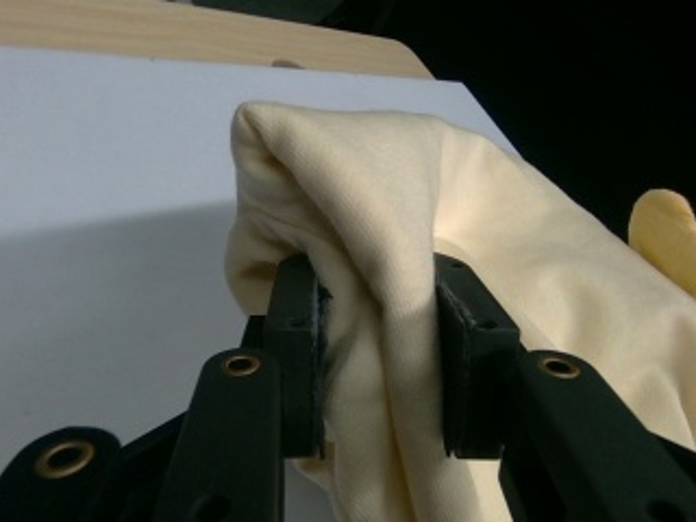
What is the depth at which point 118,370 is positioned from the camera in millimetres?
190

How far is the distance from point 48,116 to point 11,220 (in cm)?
6.9

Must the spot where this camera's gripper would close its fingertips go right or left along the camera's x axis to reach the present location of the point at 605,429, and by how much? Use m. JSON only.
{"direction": "right", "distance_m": 0.027}

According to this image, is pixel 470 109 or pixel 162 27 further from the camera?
pixel 470 109

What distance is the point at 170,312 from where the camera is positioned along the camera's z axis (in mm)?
216

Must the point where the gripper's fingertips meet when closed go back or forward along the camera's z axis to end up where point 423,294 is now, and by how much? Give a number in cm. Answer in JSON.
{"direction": "back", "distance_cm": 2.5}

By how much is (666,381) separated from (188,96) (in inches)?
11.42

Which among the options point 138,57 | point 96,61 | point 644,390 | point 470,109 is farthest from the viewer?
point 470,109

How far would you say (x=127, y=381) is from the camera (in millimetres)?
189

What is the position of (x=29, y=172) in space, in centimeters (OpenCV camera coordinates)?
(-14.9, -4.1, 21.3)

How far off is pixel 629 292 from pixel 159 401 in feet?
0.596

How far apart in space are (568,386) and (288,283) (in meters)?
0.051

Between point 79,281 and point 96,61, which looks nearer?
point 79,281

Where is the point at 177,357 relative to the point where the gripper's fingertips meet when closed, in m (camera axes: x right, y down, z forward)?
(-0.081, 0.035, 0.092)

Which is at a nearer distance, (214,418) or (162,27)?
(214,418)

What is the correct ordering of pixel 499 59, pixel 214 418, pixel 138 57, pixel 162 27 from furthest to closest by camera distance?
pixel 499 59 → pixel 162 27 → pixel 138 57 → pixel 214 418

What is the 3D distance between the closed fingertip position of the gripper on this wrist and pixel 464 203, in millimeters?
69

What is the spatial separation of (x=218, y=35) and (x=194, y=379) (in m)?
0.307

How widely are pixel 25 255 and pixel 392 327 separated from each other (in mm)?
180

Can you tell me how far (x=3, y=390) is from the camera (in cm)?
16.5

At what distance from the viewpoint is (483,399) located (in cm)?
7.8

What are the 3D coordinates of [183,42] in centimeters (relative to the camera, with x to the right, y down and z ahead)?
(-12.8, -17.0, 36.1)

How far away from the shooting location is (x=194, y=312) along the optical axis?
0.732ft

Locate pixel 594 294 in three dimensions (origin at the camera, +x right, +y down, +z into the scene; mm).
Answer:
(80, 11, 155)

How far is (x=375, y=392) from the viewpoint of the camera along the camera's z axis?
3.56 inches

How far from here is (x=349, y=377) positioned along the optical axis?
0.090m

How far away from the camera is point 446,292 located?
3.47 inches
